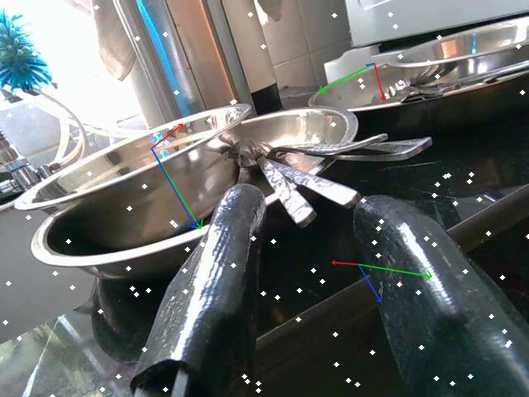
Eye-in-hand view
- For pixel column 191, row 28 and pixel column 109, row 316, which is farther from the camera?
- The farther one is pixel column 191, row 28.
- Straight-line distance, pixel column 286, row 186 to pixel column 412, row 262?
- I get 6.3 cm.
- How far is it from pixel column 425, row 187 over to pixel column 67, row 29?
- That's roughly 56.9 cm.
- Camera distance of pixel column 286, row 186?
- I'd estimate 12.2 cm.
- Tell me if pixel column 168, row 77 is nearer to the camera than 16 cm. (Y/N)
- N
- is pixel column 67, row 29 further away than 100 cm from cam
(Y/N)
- N
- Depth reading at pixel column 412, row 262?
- 6.5 cm, roughly.
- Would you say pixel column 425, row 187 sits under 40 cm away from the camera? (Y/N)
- Y
